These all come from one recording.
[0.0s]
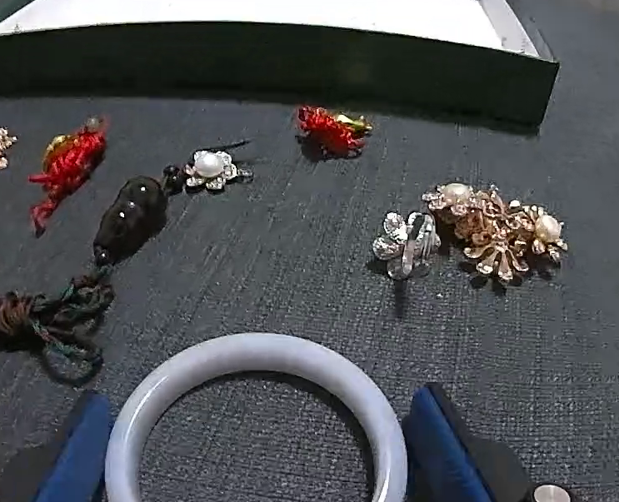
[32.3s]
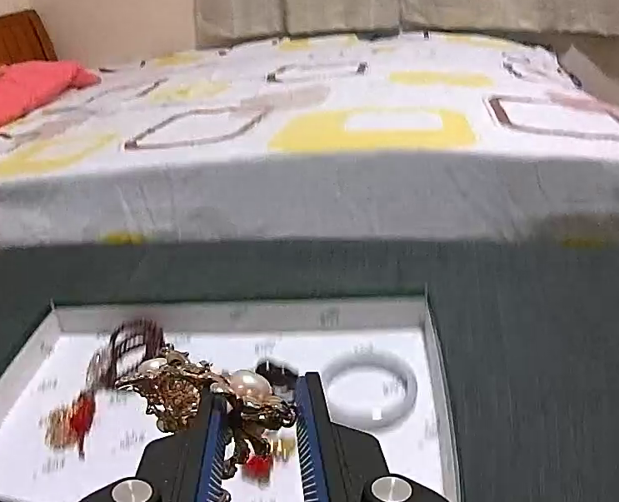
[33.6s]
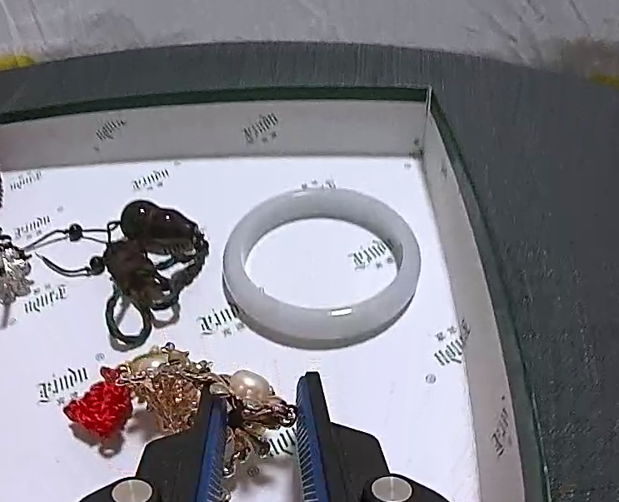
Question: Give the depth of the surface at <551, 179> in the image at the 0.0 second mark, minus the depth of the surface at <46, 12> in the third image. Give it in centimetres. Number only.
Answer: -21.0

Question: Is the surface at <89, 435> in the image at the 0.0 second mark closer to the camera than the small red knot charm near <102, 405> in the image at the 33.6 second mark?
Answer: Yep

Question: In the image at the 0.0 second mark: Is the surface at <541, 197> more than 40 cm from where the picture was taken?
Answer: Nope

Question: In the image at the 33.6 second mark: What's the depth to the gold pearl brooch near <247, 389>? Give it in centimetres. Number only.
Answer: 12.6

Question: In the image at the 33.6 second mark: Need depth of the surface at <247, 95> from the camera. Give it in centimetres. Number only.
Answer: 21.8

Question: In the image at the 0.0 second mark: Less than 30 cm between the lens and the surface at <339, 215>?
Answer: Yep

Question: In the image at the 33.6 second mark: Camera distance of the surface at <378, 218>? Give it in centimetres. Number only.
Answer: 19.4

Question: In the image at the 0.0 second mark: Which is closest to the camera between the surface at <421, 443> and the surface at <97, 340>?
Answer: surface at <421, 443>

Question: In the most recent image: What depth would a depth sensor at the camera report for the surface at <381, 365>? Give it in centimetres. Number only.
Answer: 15.4

